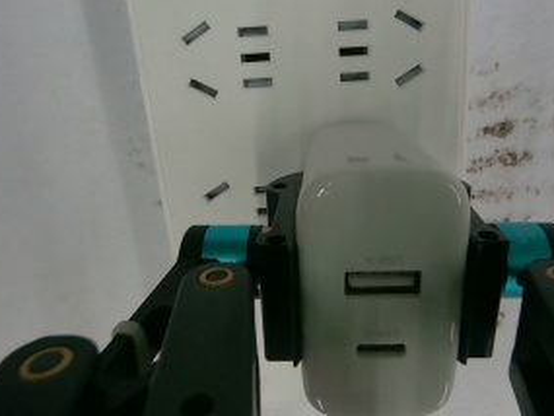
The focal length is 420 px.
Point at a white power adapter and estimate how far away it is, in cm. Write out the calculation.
Position in the image: (381, 224)
Endpoints: (300, 269), (463, 269)
Apparent span = 463 - 300 = 163 px
Actual span ≈ 3.0 cm
Depth = focal length · actual span / apparent span = 420 · 3.0 / 163 = 7.7 cm
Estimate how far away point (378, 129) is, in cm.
11.2
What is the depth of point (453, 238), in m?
0.07
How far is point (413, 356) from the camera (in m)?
0.08
